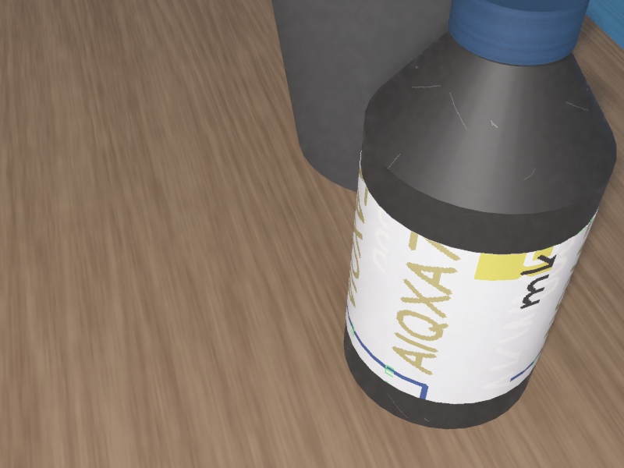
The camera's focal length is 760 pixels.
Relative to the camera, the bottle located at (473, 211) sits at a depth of 18 centimeters.
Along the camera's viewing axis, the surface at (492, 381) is 23 centimeters out.
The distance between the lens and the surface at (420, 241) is 19 centimeters.
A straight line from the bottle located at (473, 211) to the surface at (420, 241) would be 2 centimeters long.
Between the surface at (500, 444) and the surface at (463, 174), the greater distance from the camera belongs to the surface at (500, 444).
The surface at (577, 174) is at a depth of 18 centimeters.
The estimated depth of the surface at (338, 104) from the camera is 29 centimeters.
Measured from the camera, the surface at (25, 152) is 34 centimeters away.
